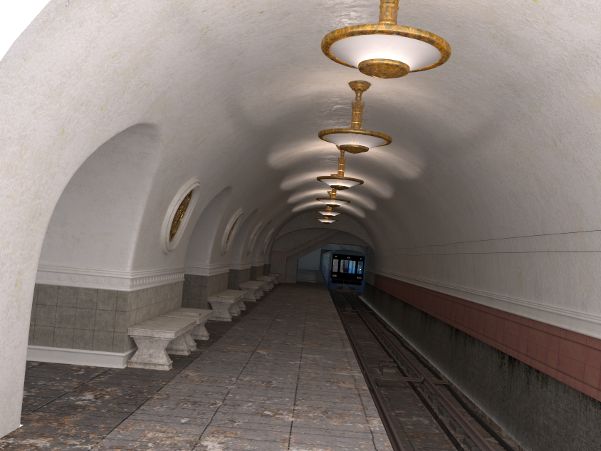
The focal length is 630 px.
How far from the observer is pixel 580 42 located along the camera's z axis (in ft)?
16.8

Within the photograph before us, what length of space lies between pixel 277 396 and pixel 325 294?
1994 cm

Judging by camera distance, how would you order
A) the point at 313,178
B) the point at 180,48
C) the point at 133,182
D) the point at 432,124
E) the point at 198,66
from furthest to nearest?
the point at 313,178, the point at 432,124, the point at 133,182, the point at 198,66, the point at 180,48

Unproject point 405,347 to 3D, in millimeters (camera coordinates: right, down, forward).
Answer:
(3268, 3788, 19445)

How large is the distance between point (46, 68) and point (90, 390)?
3.74m

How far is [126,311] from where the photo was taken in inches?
317

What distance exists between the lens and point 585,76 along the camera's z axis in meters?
5.49

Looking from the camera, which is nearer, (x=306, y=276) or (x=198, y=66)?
(x=198, y=66)

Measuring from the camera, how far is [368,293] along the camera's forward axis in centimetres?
3704

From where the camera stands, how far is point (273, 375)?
831 cm

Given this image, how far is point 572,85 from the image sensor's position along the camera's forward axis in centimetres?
579

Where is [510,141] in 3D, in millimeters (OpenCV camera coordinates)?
(2668, -1065, 7950)

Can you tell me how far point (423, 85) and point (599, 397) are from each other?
4.27 m

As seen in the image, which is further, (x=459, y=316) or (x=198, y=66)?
(x=459, y=316)

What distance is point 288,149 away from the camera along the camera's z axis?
42.8ft

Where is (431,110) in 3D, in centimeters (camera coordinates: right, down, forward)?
(186, -164, 896)

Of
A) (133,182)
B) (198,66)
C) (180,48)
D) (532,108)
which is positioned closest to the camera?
(180,48)

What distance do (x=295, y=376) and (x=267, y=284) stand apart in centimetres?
1781

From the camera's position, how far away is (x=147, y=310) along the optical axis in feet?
29.6

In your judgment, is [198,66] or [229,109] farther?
[229,109]

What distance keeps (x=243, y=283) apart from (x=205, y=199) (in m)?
9.62

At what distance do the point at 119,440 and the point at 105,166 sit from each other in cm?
368

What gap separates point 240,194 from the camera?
14311 mm
